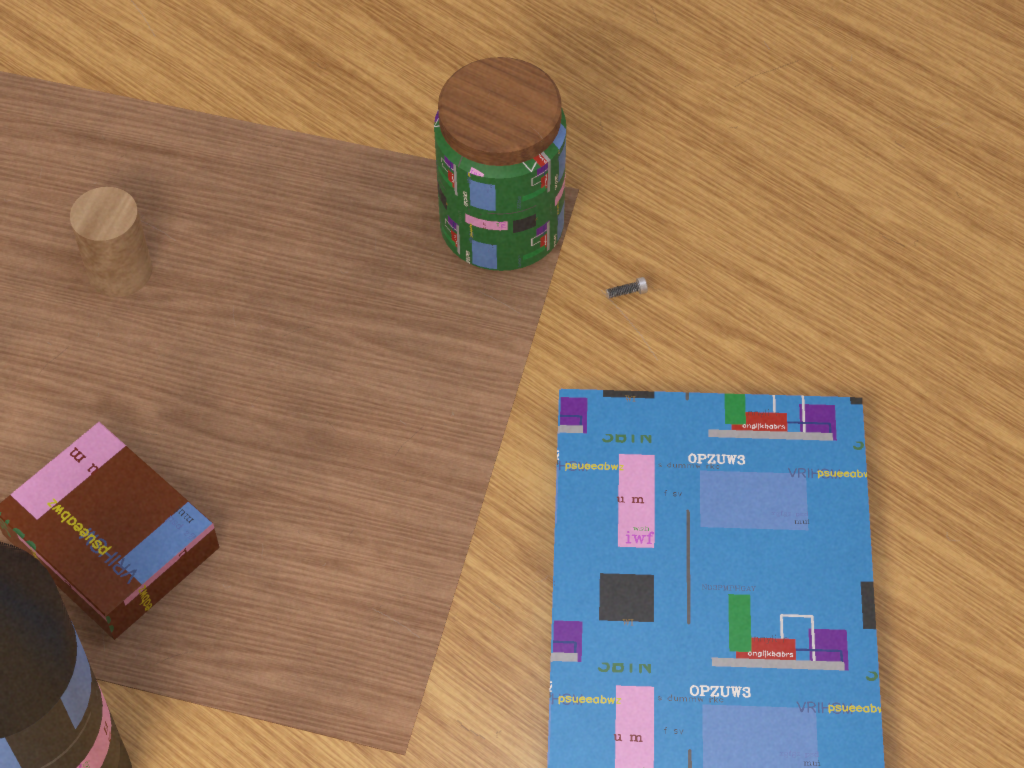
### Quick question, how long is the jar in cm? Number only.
12

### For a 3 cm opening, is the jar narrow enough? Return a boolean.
false

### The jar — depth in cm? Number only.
109

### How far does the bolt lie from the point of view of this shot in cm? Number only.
116

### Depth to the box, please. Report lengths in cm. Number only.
105

